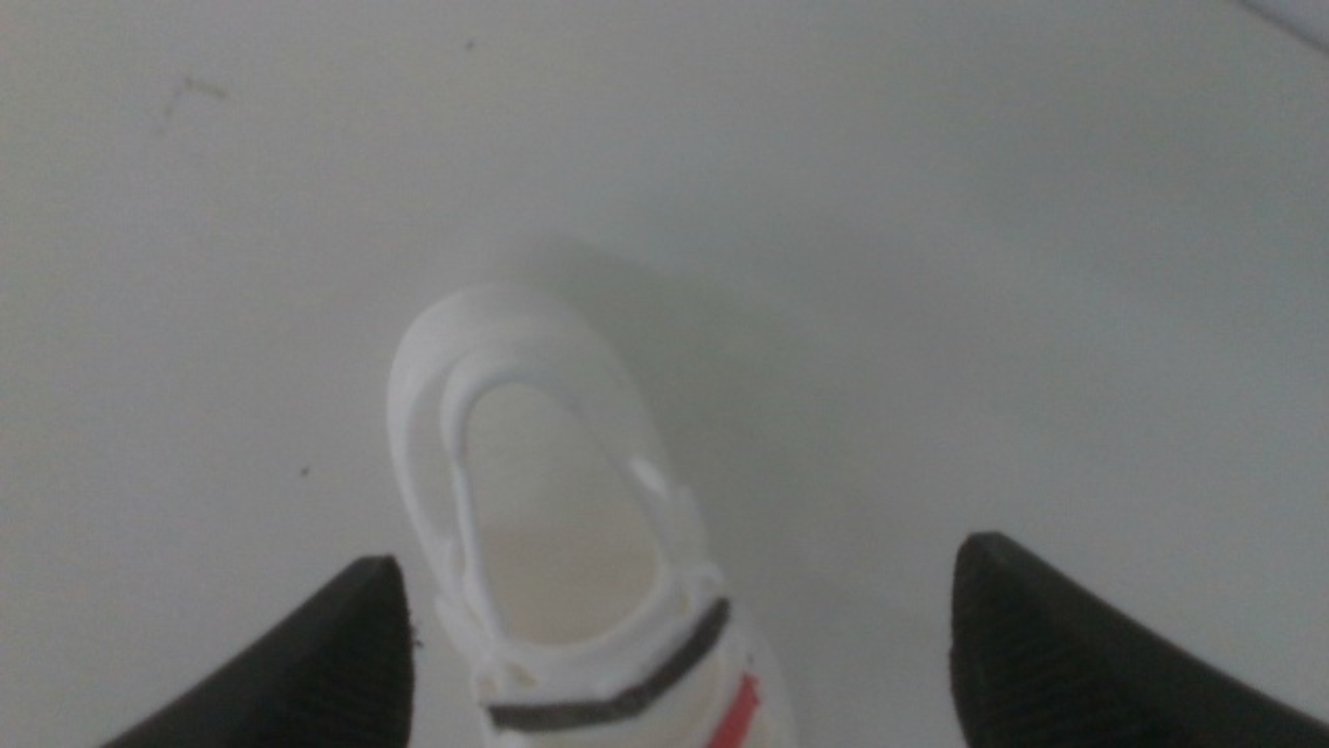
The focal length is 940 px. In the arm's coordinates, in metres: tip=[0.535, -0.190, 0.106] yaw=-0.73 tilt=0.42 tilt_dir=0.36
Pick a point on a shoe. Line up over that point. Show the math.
Shoe: pixel (561, 543)
Where the gripper would land: (618, 515)
Error right in the picture ~ -0.012 m
Error up in the picture ~ -0.005 m
Picture right, in the arm's axes = (cos(yaw), sin(yaw)) = (cos(-0.73), sin(-0.73)) = (0.745, -0.667)
Picture up, in the arm's axes = (-sin(yaw), cos(yaw)) = (0.667, 0.745)
Move = error right * picture right + error up * picture up = -0.012 * (0.745, -0.667) + (-0.005) * (0.667, 0.745) = (-0.012, 0.004) m
Goal = tip + move = (0.535, -0.190) + (-0.012, 0.004) = (0.523, -0.186) m
Distance to move = sqrt((-0.012)**2 + 0.004**2) = 0.013 m
Lined up before the move (within 0.02 m)? 0.013 < 0.02, so yes
